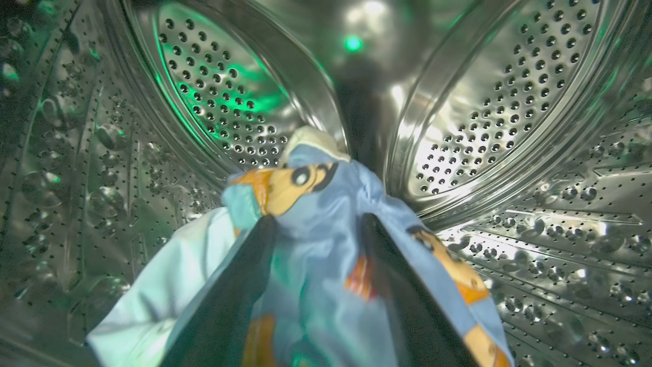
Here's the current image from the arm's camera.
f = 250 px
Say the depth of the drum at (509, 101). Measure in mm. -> ~279 mm
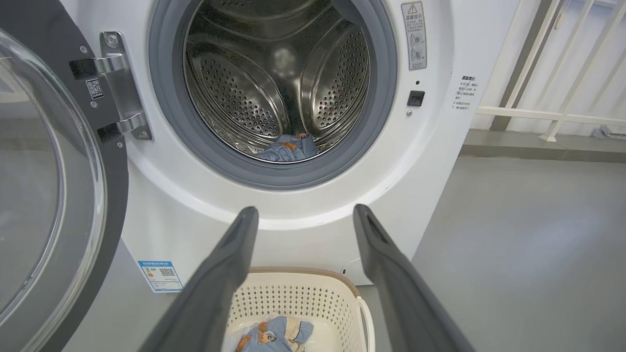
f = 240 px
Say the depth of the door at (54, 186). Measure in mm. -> ~224 mm
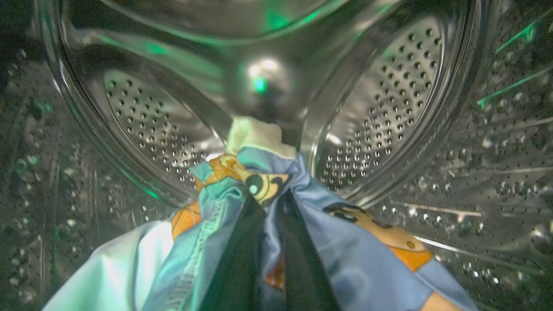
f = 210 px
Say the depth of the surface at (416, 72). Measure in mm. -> ~272 mm
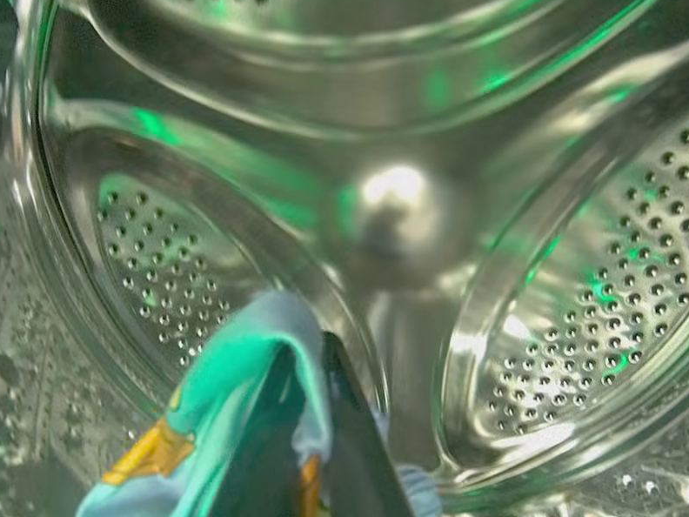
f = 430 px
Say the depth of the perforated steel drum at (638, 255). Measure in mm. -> ~303 mm
